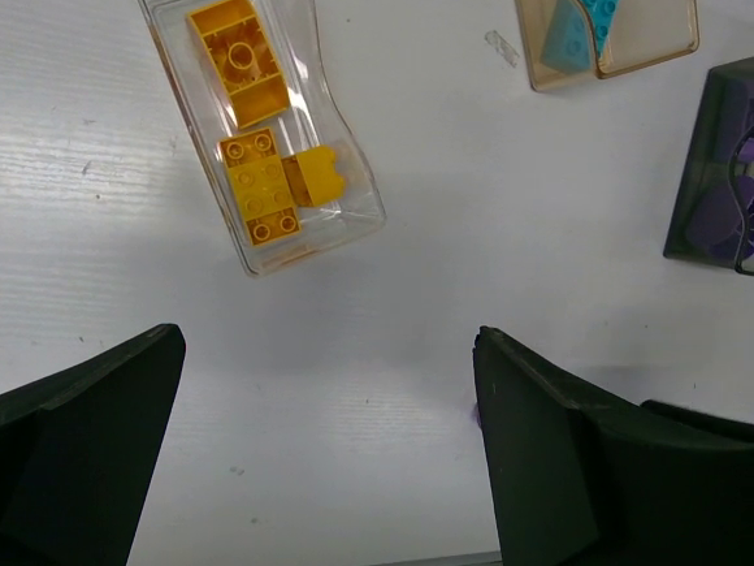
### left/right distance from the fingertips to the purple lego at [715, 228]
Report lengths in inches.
Right by 11.5 inches.

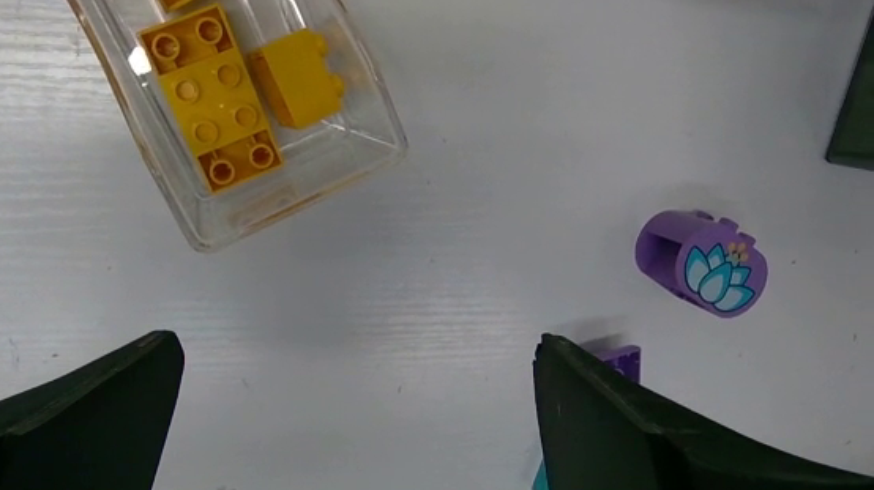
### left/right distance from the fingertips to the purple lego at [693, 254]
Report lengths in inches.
Right by 6.4 inches.

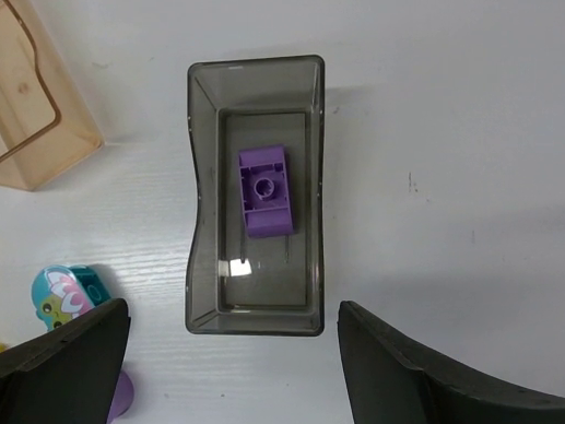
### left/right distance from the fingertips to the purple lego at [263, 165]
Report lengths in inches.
Right by 0.6 inches.

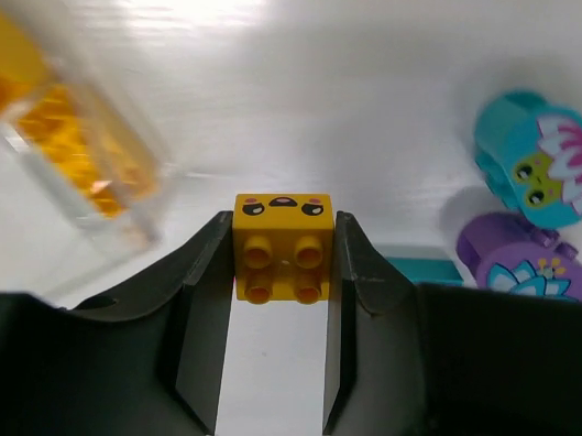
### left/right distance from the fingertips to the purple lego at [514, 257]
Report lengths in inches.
Right by 4.6 inches.

